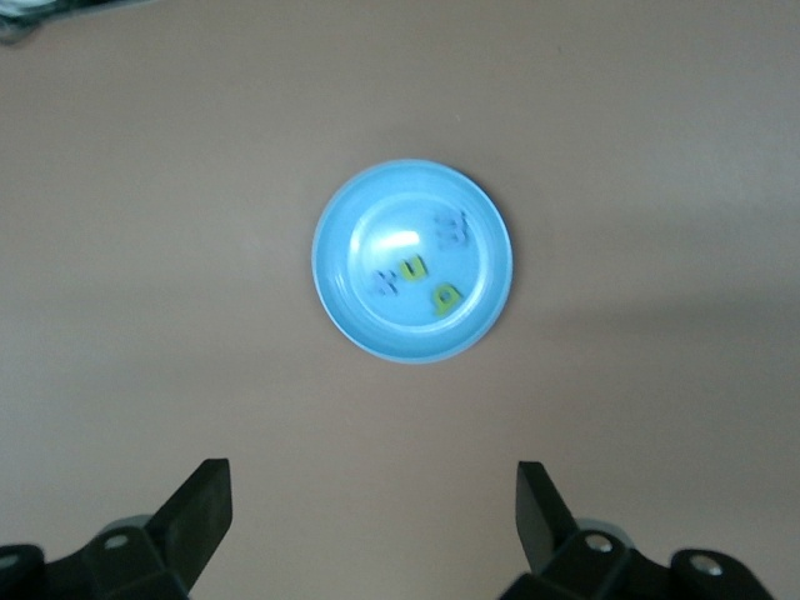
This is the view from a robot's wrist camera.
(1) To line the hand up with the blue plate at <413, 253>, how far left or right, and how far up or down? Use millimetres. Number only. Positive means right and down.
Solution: [19, -86]
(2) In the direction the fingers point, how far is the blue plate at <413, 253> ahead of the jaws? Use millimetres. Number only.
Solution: 345
